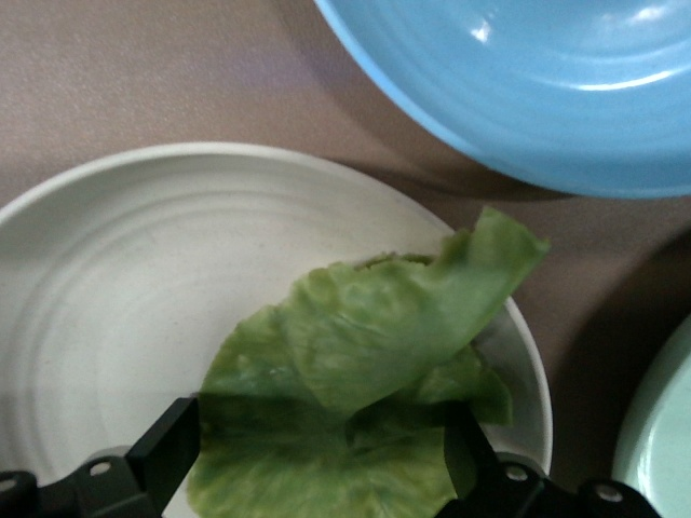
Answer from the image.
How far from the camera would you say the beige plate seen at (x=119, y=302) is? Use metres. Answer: Approximately 0.135 metres.
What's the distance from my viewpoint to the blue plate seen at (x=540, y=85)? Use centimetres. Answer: Approximately 11.8 centimetres.
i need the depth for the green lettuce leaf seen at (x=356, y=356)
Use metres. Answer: Approximately 0.124 metres.
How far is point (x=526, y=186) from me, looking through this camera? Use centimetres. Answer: Approximately 13.4 centimetres.
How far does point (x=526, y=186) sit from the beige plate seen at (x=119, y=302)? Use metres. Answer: Approximately 0.137 metres.
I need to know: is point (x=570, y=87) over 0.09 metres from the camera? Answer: Yep.
